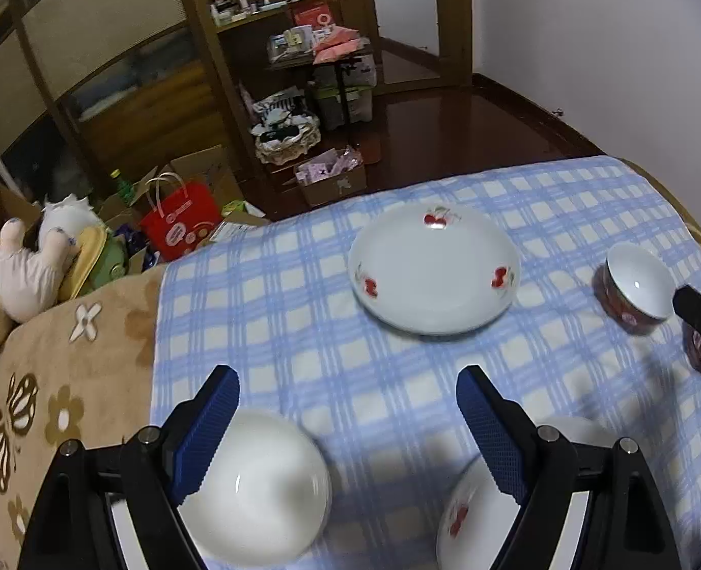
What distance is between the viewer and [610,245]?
315 mm

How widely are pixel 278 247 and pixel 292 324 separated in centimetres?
11.5

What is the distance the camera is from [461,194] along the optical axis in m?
0.398

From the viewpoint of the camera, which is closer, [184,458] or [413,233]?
[184,458]

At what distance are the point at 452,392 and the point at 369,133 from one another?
1371 mm

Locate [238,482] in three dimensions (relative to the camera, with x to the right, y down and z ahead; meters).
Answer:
(-0.103, 0.183, 0.236)

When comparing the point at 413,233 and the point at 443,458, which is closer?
the point at 443,458

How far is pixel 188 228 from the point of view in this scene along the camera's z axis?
85.0cm

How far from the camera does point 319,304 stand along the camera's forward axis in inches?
13.41

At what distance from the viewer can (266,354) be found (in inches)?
12.39

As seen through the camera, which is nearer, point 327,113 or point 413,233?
point 413,233

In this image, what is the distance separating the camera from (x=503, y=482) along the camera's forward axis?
0.065 metres

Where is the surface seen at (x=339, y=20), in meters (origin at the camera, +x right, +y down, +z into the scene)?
(-0.055, -1.421, 1.241)

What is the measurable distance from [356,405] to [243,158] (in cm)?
122.0

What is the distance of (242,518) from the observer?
21.3 cm

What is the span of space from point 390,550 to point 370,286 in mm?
263

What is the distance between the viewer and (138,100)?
0.885m

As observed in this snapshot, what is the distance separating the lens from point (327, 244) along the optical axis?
1.266 feet

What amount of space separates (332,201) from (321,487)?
1019mm

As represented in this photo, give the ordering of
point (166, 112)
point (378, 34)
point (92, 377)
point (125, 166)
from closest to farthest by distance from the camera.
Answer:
point (92, 377)
point (166, 112)
point (125, 166)
point (378, 34)

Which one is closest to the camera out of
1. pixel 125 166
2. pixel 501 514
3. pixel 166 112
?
pixel 501 514

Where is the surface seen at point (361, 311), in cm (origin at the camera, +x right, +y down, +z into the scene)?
(1.1, 2.8, 32.7)

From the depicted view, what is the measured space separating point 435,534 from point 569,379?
0.188 meters
